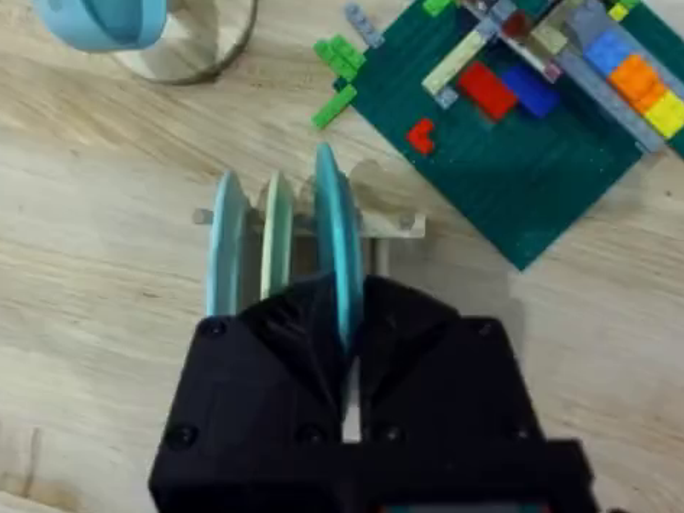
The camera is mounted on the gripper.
the dish rack at (386, 226) to the surface at (135, 190) dist ... 16.2 cm
est. distance the surface at (70, 350) to the cream plate at (275, 227) ... 20.2 cm
distance from the surface at (0, 427) to the surface at (114, 295) ... 11.4 cm
the dish rack at (386, 226) distance from viewpoint ... 29.9 cm
lens-to-cream plate at (275, 227) distance ... 21.7 cm
